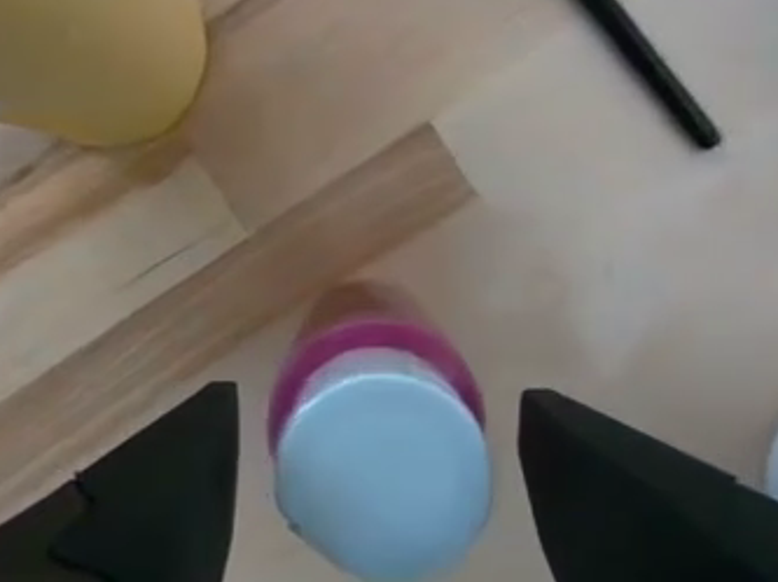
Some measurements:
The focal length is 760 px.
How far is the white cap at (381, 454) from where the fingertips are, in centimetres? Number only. 1.6
